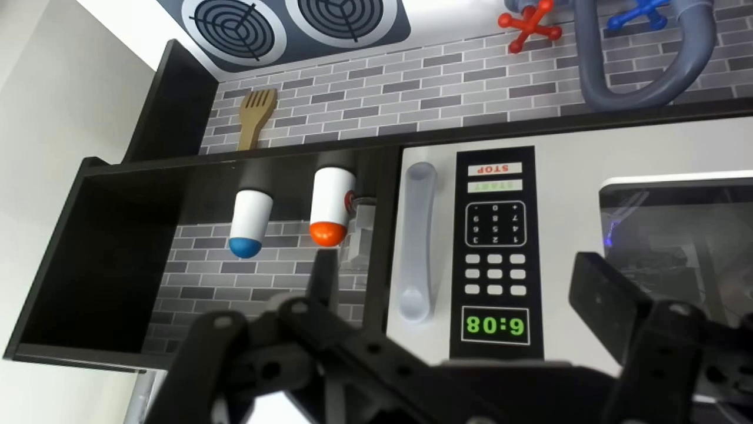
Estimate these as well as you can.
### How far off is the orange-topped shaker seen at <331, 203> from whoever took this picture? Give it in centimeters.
The orange-topped shaker seen at <331, 203> is at a depth of 32.3 centimeters.

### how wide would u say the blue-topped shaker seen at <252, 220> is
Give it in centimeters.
The span of the blue-topped shaker seen at <252, 220> from edge to edge is 3.0 centimeters.

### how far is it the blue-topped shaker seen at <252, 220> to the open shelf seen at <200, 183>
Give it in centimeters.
The estimated distance from the open shelf seen at <200, 183> to the blue-topped shaker seen at <252, 220> is 5.9 centimeters.

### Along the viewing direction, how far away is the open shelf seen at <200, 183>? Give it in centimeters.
Seen from the camera, the open shelf seen at <200, 183> lies at a depth of 38.9 centimeters.

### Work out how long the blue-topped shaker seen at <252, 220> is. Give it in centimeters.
The overall length of the blue-topped shaker seen at <252, 220> works out to 6.1 centimeters.

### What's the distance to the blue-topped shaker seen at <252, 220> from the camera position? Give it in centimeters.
The blue-topped shaker seen at <252, 220> is at a depth of 38.0 centimeters.

